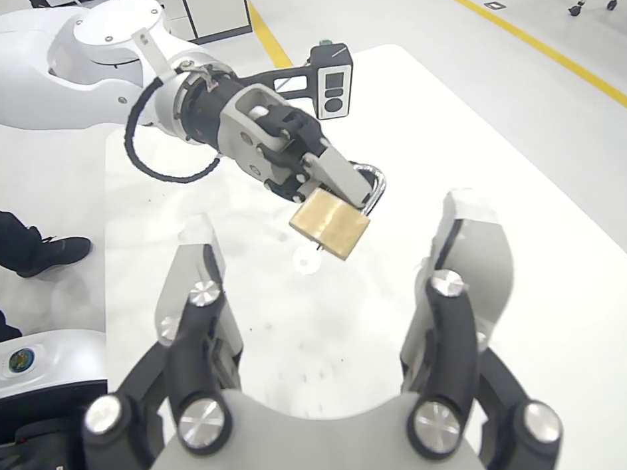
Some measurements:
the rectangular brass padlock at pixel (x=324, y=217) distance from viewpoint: 21.9 cm
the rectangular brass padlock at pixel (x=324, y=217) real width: 4.6 cm
